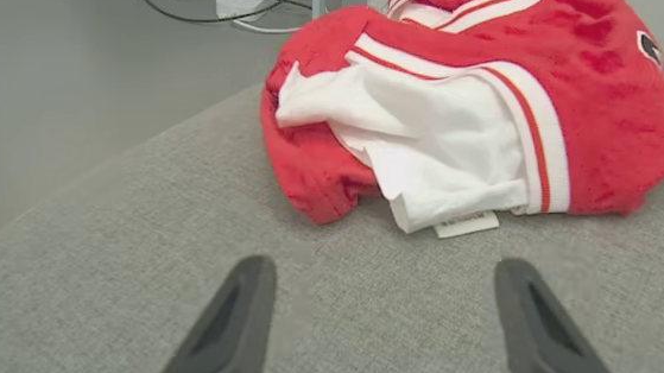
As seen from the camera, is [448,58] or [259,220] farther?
[448,58]

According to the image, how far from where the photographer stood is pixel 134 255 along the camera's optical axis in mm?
226

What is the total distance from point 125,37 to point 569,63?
1.211 m

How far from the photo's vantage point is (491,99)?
228mm

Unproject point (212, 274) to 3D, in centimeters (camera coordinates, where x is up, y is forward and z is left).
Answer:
(-3.3, 21.5, 4.3)

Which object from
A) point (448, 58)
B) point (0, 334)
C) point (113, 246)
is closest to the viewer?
point (0, 334)

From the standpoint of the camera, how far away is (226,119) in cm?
30.3

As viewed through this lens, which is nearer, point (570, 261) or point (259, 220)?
point (570, 261)

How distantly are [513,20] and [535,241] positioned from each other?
0.128 meters

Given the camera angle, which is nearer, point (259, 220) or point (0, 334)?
point (0, 334)

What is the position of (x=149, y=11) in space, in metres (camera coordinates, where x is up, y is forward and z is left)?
(0.393, 1.398, 0.408)

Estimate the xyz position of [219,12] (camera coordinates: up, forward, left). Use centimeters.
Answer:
(38.3, 135.8, 24.6)

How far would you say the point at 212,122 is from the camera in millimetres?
300

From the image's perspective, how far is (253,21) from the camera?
1.342 m

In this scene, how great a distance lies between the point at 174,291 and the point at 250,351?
0.133 metres

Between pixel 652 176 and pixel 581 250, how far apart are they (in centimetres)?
4.2

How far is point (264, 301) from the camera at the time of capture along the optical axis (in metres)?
0.096

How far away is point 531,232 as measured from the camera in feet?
0.729

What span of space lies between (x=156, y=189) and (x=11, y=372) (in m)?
0.092

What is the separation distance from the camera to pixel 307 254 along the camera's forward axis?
220 mm

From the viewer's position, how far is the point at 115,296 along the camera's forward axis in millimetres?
212

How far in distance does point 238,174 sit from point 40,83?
1.023 metres

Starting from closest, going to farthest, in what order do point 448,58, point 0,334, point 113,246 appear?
point 0,334
point 113,246
point 448,58
